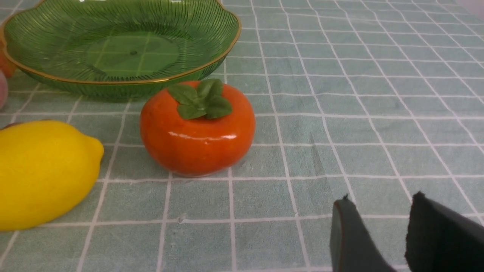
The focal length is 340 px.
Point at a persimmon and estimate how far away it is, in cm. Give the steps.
Pixel: (197, 118)
Endpoints: (143, 141), (254, 114)
Apparent span = √((254 - 143)² + (141 - 114)²) = 114 px
Actual span ≈ 8.6 cm
Depth = focal length · actual span / apparent span = 340 · 8.6 / 114 = 25.6 cm
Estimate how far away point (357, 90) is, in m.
0.385
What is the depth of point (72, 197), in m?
0.223
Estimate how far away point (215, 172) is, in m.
0.281
